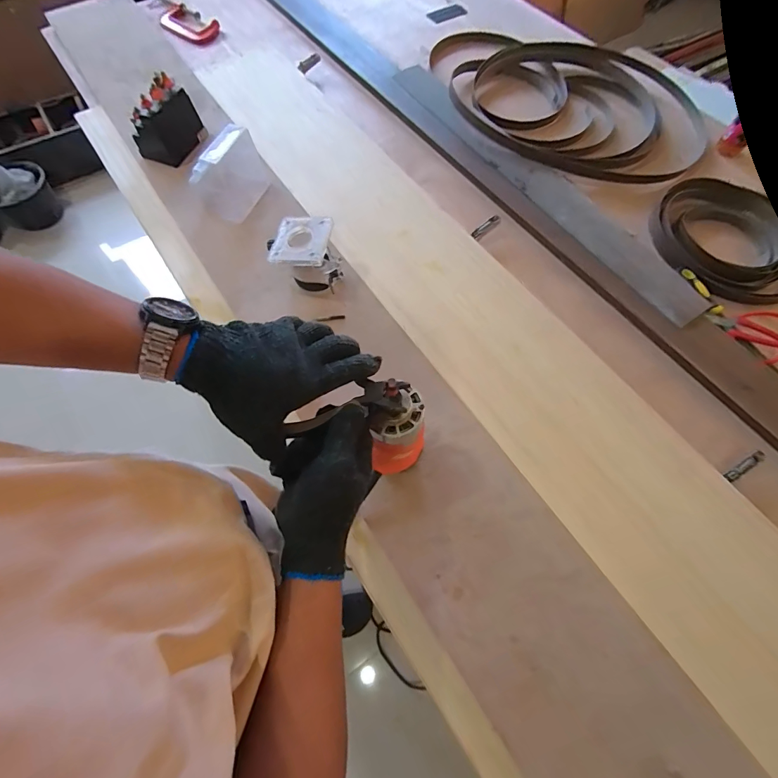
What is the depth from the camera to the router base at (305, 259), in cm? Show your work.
Edge pixels: (267, 259), (341, 259)
True span parallel to the image plane: about 12.0 cm
Span in the image = 341 - 267 = 74 px
Focal length: about 390 px
Distance = focal length * true span / span in the image = 390 * 12.0 / 74 = 63.2 cm
